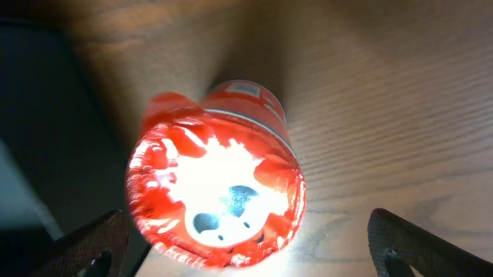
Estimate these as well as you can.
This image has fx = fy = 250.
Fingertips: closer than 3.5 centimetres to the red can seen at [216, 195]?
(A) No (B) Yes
(B) Yes
